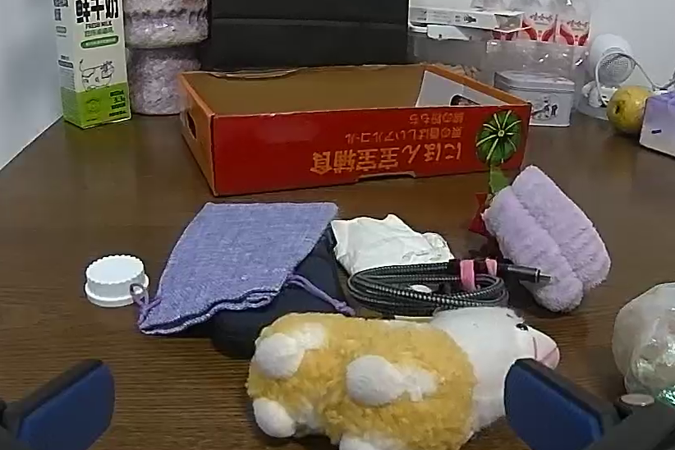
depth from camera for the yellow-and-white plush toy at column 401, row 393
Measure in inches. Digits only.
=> 8.3
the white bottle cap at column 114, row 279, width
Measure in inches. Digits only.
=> 1.6
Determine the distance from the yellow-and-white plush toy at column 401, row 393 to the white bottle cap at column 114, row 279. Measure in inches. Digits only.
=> 8.5
